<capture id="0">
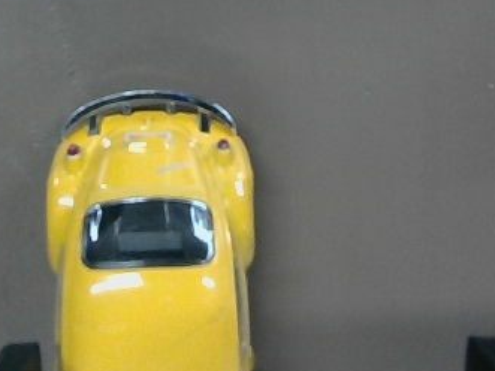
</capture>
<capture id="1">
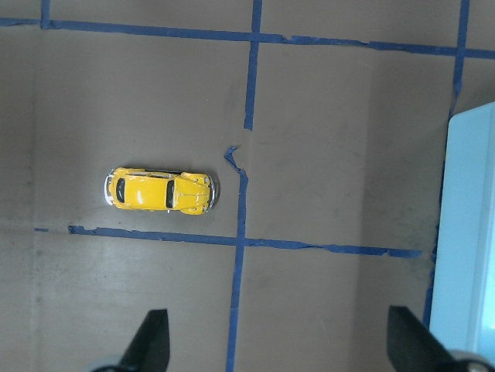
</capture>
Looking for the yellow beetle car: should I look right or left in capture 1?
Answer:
left
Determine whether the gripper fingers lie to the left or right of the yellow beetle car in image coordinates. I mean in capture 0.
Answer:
right
